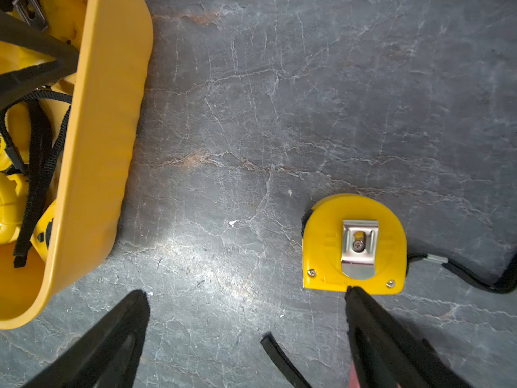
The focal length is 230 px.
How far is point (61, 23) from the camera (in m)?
0.179
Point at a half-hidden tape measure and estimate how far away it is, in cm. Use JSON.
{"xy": [354, 233], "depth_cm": 13.1}
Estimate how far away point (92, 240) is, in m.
0.164
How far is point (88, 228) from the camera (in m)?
0.156
